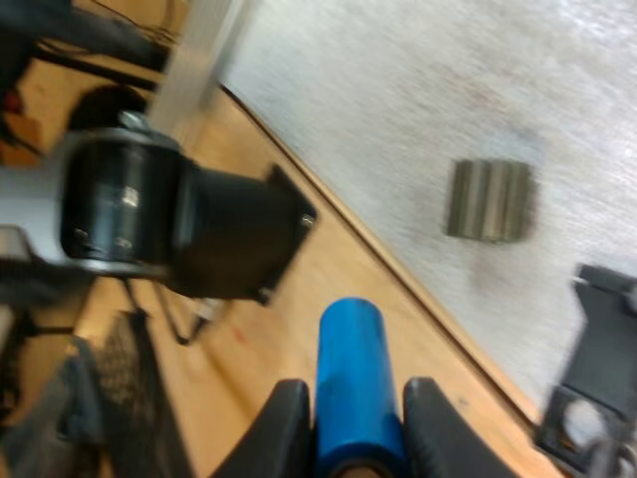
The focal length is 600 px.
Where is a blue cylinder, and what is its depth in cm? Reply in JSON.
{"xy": [356, 422], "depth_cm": 9.9}
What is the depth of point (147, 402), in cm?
59.6
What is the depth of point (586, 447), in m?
0.277
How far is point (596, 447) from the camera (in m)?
0.270
